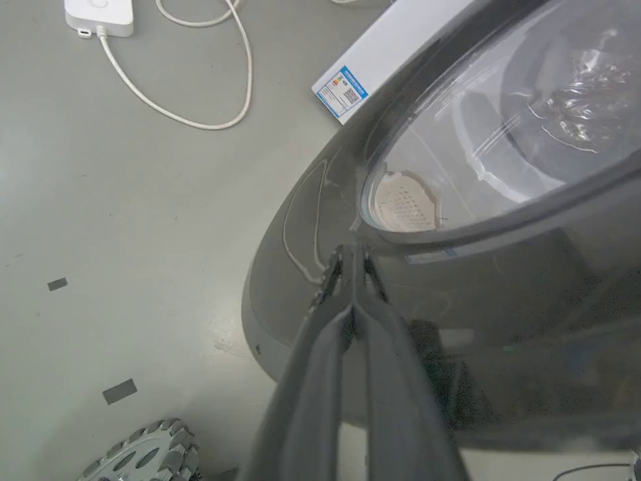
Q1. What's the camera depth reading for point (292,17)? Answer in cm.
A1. Roughly 69.3 cm

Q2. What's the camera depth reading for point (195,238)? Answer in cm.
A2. Roughly 56.1 cm

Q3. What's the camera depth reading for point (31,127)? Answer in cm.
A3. Roughly 47.2 cm

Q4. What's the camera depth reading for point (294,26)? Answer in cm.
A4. Roughly 69.3 cm

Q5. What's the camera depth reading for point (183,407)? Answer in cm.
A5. Roughly 52.1 cm

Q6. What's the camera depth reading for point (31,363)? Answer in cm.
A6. Roughly 44.7 cm

